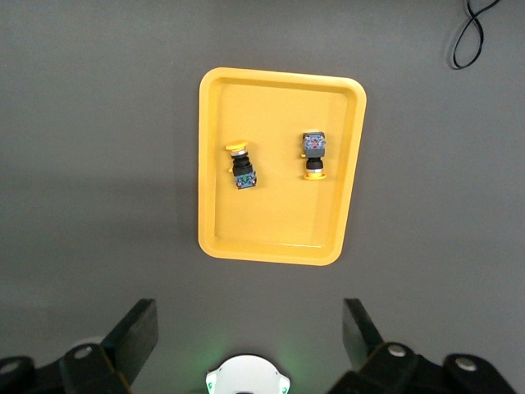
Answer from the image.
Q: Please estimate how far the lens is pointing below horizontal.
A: 72°
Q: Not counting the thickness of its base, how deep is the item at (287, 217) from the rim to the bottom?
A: 0.029 metres
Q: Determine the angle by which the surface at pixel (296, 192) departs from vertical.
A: 90°
